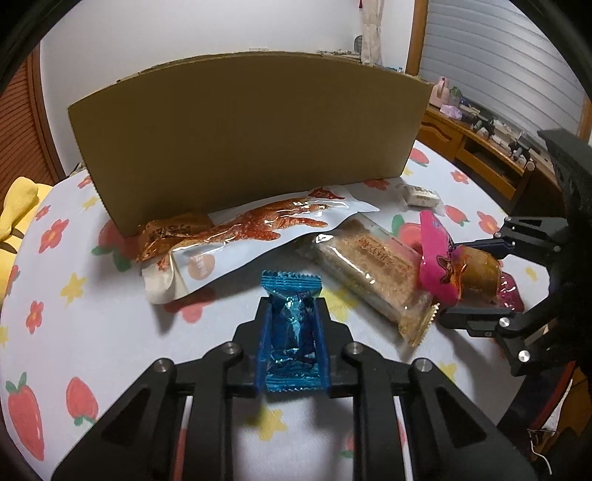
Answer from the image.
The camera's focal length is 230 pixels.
Prompt: Check whether the distance from the camera to pixel (x=457, y=361) is below 5.2 cm.
[A] No [B] Yes
Response: [A]

Prompt: Tell me the distance from the viewpoint to pixel (x=141, y=309).
[A] 12.0 cm [B] 7.9 cm [C] 5.2 cm
Response: [A]

Prompt: For this image, determine the depth of pixel (x=286, y=439).
[A] 4.2 cm [B] 2.1 cm [C] 8.2 cm [D] 16.3 cm
Response: [C]

Prompt: Can you tell how far pixel (x=268, y=292) is from the camera?
[A] 3.7 cm [B] 11.5 cm [C] 5.4 cm [D] 7.8 cm
Response: [B]

Prompt: Calculate the distance from pixel (x=268, y=292) to pixel (x=141, y=309).
[A] 8.8 cm [B] 4.5 cm
Response: [A]

Prompt: Please compute the straight-line distance between pixel (x=214, y=205) and pixel (x=415, y=94).
[A] 21.0 cm [B] 9.6 cm
Response: [A]

Prompt: Looking at this photo, is pixel (x=415, y=94) farther from the camera than pixel (x=375, y=77)?
[A] Yes [B] No
Response: [A]

